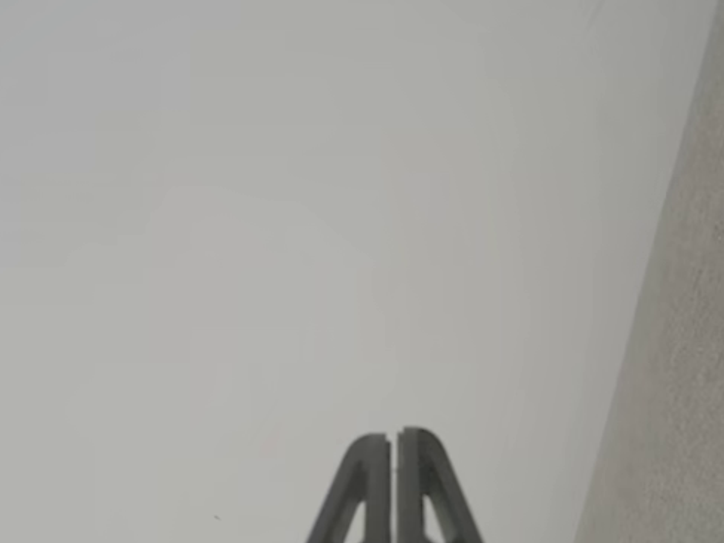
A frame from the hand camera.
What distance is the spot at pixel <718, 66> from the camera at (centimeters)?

33.0 cm.

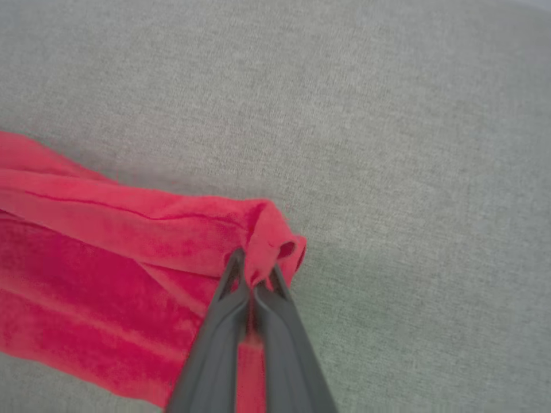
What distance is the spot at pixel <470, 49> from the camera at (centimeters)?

23.6 cm.

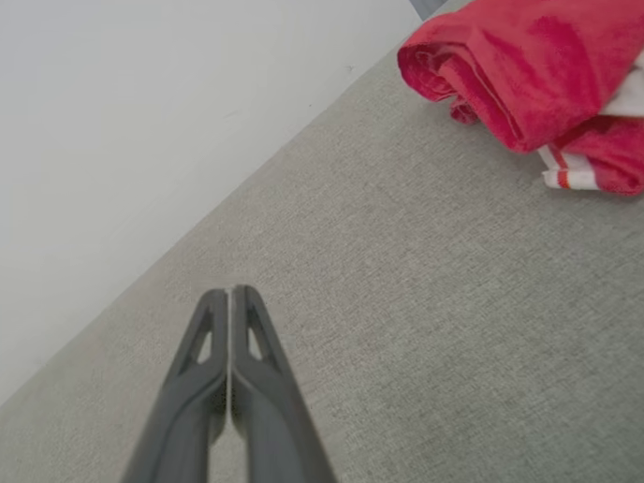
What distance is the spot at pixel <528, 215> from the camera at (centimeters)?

22.8 cm.

